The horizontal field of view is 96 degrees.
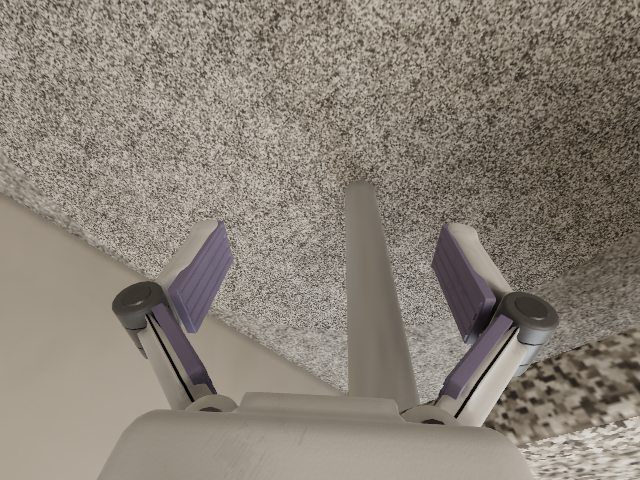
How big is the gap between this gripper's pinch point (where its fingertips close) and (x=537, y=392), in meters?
0.196

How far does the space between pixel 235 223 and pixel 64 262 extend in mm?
631

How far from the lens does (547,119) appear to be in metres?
0.788

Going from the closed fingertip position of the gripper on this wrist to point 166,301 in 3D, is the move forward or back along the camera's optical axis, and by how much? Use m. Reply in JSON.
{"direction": "back", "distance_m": 0.038}

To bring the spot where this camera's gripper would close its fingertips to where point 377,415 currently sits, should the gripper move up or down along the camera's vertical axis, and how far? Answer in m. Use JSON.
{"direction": "down", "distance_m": 0.032}

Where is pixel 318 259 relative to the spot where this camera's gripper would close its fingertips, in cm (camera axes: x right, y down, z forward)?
(-1.1, 7.4, 98.1)

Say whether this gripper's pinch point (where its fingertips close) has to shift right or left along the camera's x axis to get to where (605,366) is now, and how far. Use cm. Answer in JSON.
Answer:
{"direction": "right", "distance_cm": 18.0}

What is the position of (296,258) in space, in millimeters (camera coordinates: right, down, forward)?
(-91, 72, 1121)

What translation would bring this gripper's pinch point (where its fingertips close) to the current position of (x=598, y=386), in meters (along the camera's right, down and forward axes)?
(0.172, 0.092, 0.048)

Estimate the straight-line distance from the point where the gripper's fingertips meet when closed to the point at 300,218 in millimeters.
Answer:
886

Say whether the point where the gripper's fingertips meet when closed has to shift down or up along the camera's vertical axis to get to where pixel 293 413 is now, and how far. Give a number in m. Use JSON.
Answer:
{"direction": "down", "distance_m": 0.032}

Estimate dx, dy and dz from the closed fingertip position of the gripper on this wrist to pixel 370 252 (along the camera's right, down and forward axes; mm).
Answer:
(102, 25, 479)

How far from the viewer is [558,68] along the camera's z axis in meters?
0.720

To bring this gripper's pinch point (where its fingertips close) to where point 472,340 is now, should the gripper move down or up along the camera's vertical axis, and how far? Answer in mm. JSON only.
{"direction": "down", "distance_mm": 34}

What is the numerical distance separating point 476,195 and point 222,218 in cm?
85.8

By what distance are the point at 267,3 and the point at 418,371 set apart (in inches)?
63.68

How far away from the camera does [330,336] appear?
1384 millimetres

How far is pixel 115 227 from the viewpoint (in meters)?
1.089

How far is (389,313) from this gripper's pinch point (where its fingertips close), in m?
0.385

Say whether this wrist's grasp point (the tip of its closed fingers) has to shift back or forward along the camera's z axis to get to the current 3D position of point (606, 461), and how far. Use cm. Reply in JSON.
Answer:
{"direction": "forward", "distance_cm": 6.6}
